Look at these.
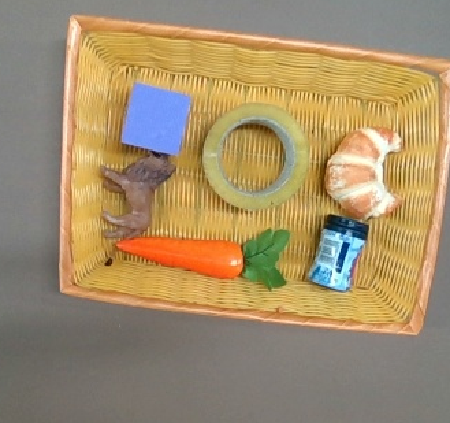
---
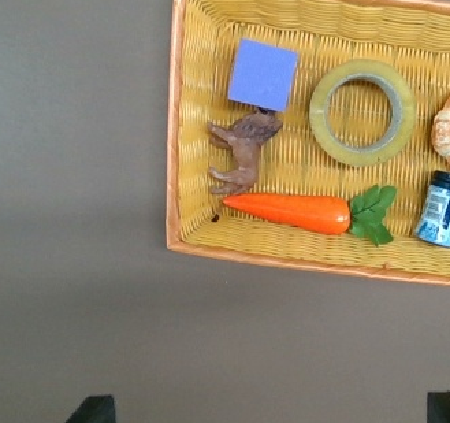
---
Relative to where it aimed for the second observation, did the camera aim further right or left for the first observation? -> Right
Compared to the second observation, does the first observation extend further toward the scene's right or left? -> Right
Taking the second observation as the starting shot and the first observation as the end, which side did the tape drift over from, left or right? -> Right
